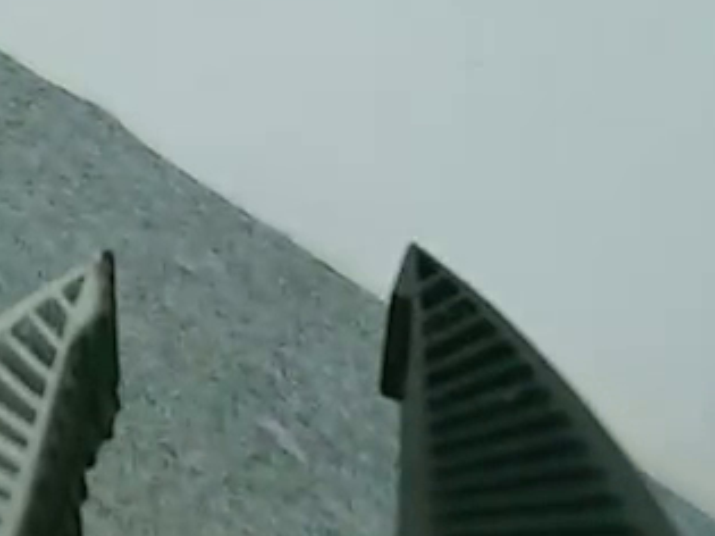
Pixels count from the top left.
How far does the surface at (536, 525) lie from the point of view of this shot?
9.2 cm
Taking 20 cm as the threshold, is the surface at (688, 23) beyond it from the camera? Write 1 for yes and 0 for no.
1
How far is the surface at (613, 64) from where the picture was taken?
47.4 cm
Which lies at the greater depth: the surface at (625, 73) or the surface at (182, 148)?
The surface at (182, 148)
